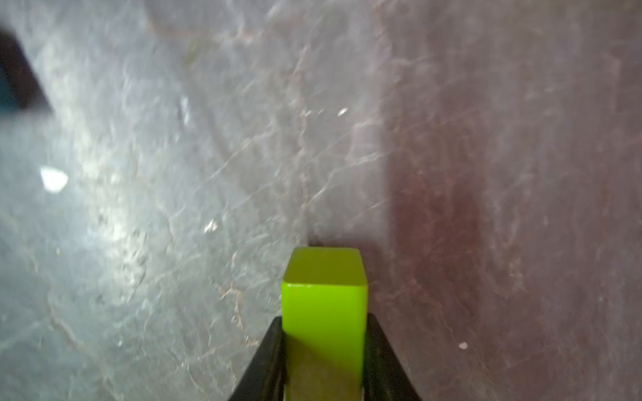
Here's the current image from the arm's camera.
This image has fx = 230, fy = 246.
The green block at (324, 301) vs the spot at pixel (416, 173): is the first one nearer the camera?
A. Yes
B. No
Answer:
A
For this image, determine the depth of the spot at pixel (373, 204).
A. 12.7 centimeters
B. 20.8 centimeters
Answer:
A
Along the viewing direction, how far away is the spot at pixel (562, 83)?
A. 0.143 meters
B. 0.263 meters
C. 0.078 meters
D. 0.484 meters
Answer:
A
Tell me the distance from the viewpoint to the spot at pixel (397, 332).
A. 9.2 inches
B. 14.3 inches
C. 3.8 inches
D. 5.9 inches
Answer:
D
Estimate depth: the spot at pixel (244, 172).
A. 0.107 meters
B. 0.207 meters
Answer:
A
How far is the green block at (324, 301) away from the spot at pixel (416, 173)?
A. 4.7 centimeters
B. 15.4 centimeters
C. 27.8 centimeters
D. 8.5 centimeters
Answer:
D
